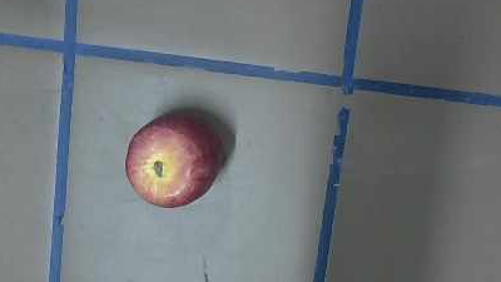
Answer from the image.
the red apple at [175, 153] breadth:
0.080 metres
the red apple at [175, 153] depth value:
0.450 metres
